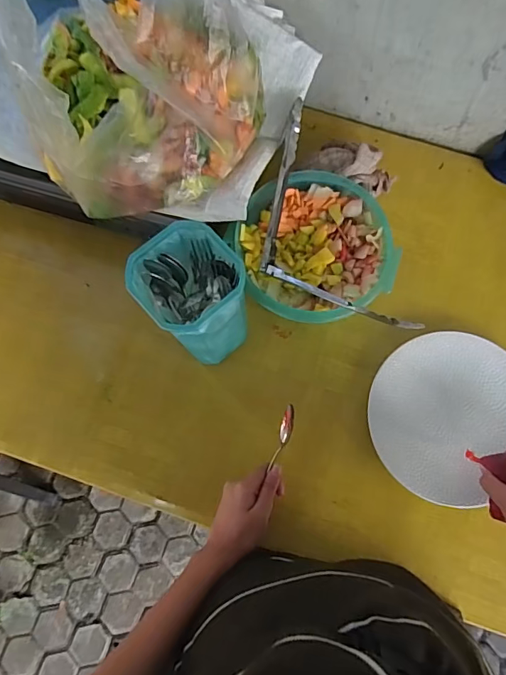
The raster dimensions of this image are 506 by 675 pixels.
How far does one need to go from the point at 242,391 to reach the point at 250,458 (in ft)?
0.27

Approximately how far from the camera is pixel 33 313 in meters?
0.63

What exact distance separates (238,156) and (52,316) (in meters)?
0.32

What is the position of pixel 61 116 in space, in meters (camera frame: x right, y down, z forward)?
(-0.147, -0.171, 0.382)

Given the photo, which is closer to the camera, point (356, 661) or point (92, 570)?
point (356, 661)

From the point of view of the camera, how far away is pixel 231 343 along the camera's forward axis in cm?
56.1

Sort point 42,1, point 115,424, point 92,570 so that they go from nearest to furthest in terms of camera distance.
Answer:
point 42,1 < point 115,424 < point 92,570

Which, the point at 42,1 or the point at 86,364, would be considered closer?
the point at 42,1

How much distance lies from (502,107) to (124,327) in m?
0.56

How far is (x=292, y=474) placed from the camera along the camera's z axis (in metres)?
0.54

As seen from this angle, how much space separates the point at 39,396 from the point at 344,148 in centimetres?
50.2

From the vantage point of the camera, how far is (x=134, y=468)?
1.829 feet

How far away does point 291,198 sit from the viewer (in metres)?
0.60

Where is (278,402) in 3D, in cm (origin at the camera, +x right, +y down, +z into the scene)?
(3.3, 8.1, 56.7)

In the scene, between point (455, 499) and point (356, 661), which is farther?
point (455, 499)

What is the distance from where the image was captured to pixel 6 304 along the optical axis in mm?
628

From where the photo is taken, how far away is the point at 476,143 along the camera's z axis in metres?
0.65

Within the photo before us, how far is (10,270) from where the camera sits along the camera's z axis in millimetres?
646

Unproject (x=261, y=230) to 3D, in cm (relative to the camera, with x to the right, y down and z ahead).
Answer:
(1.4, -13.5, 59.5)

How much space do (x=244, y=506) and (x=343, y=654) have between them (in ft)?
0.69

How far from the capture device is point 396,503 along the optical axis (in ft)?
1.69

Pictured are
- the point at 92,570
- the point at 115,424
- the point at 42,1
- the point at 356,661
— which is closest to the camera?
the point at 356,661

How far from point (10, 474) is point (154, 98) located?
3.735 ft
